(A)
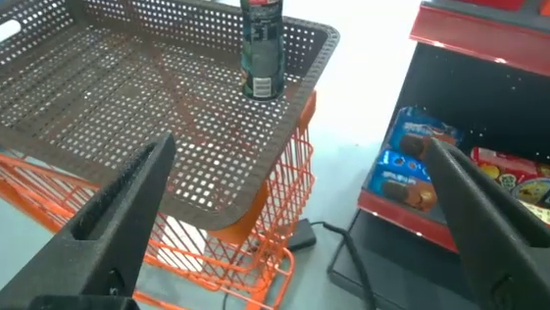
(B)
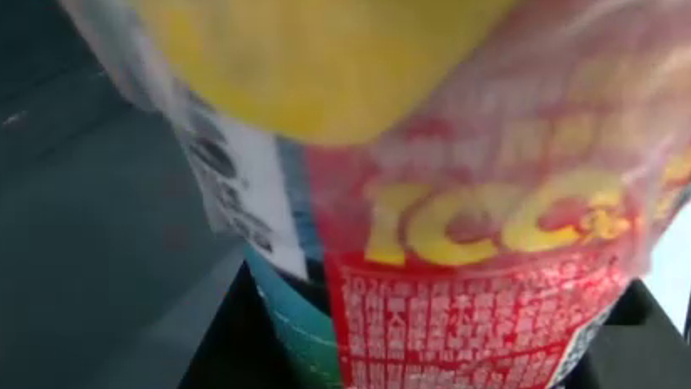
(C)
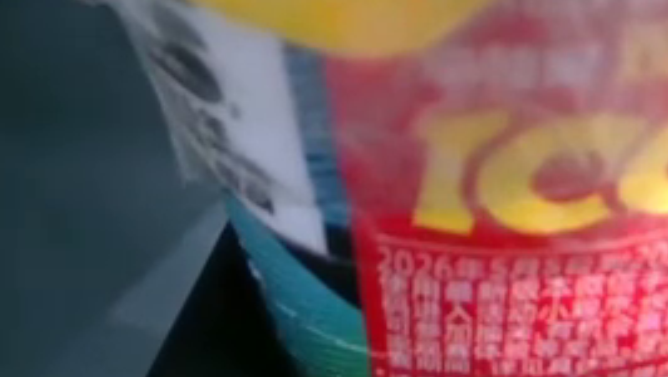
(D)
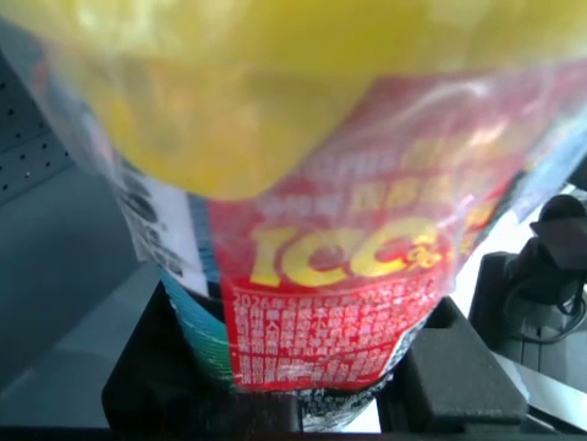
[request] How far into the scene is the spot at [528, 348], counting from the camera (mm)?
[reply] 508 mm
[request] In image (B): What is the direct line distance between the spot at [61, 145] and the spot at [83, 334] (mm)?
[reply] 144 mm
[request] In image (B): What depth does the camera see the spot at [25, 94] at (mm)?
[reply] 345 mm
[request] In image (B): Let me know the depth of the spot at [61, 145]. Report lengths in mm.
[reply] 376 mm
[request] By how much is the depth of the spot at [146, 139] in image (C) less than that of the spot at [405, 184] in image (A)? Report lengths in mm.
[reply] 284 mm
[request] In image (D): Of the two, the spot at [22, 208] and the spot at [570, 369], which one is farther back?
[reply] The spot at [570, 369]
